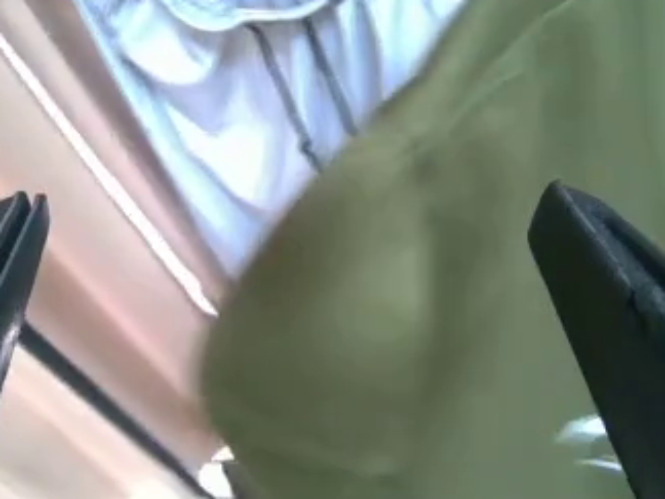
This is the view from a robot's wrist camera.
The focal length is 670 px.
Operator: How far into the scene is the spot at (643, 401), counting from the camera, in cm?
Robot: 13.2 centimetres.
Operator: is the spot at (202, 68) further away than 42 centimetres from cam
Yes or no?
Robot: Yes.
Operator: Determine whether the spot at (142, 278) or the spot at (144, 95) is closer to the camera.
Robot: The spot at (144, 95).
Operator: Looking at this photo, is the spot at (604, 272) farther from the camera than the spot at (46, 44)? Yes or no?
Robot: No.
Operator: Find the depth of the spot at (103, 241). Give it in cm.
Robot: 85.8 centimetres.
Operator: Between the spot at (144, 95) and the spot at (202, 68), how far is it, in cm?
Robot: 13.4 centimetres.
